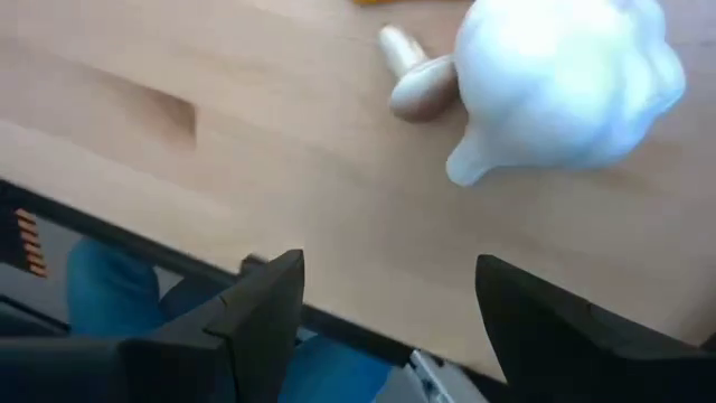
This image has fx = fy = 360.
Operator: Estimate the extra distance from the camera to the small mushroom at (414,77) compared with the white garlic bulb at (571,77). Answer in a sentence.
Robot: It's 0.035 meters deeper.
Operator: What's the 3D distance the spot at pixel (324,106) to the white garlic bulb at (571,77)? Tell me briefly.
Robot: Roughly 0.095 meters in a straight line.
Operator: Between the small mushroom at (414,77) and the spot at pixel (342,256), what's the distance? Answer in a sentence.
Robot: The distance is about 0.098 meters.
